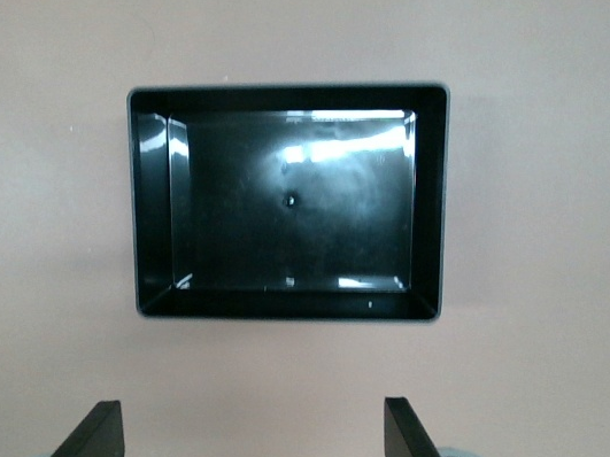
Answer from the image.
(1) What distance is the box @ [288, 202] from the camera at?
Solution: 55.4cm.
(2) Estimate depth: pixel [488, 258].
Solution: 55.4cm.
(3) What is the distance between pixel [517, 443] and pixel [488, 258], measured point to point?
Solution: 24.8cm.
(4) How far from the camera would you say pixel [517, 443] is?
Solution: 57.5cm.
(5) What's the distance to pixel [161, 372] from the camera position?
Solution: 58.1cm.
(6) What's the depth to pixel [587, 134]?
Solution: 53.7cm.
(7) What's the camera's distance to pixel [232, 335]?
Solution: 57.3cm.
